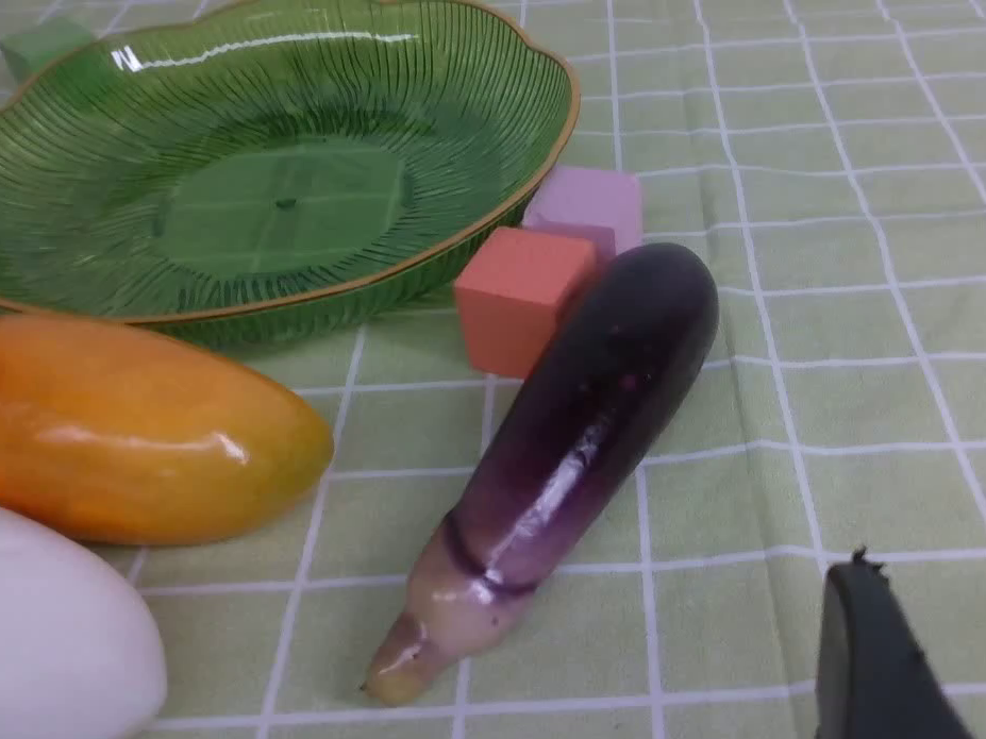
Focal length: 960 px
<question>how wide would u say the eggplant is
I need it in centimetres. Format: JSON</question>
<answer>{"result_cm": 3.5}</answer>
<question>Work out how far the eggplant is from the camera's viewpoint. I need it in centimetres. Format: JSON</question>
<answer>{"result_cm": 25.7}</answer>
